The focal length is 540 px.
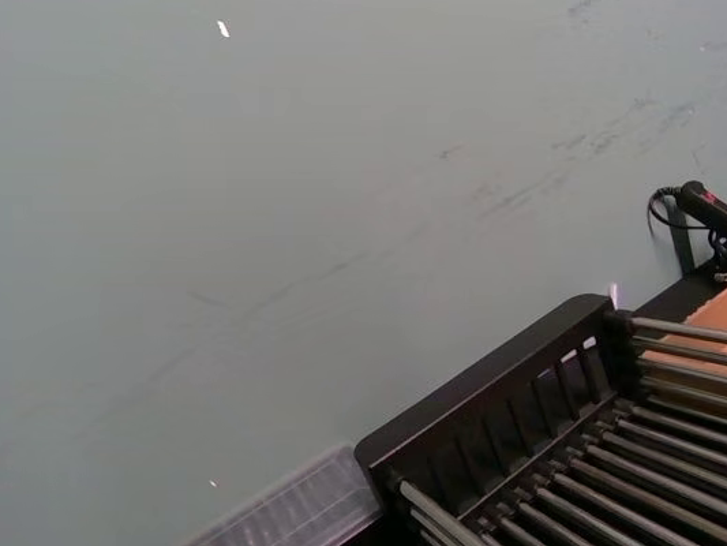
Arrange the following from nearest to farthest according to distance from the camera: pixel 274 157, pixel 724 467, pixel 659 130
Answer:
pixel 724 467, pixel 274 157, pixel 659 130

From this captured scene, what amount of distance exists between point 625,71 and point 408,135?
235 mm

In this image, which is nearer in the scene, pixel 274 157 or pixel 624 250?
pixel 274 157

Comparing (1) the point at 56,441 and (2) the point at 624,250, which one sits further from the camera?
(2) the point at 624,250

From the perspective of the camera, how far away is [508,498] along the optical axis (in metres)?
0.354

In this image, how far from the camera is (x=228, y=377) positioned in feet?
1.241

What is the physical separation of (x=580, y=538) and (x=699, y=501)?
6.6cm

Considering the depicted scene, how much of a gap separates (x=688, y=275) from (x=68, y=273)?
0.555m

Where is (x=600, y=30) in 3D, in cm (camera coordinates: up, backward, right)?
(21.5, -47.4, 21.1)

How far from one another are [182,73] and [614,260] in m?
0.410

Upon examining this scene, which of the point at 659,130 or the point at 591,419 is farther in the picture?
the point at 659,130

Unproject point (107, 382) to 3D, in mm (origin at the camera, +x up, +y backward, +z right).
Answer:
(-71, -347, -165)

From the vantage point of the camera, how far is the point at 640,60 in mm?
497

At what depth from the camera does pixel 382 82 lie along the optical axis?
40.0 centimetres

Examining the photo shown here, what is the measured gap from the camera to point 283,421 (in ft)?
1.305

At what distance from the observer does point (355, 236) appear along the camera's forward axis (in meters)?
0.406

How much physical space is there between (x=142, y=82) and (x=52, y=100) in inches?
2.07

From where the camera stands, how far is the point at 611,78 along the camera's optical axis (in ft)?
1.598

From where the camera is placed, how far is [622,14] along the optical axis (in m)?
0.482

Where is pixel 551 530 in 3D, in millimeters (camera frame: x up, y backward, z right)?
(-152, -317, 111)

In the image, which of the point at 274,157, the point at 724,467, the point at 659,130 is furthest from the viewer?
the point at 659,130

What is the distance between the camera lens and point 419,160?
16.55 inches

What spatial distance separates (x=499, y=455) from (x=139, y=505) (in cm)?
24.8
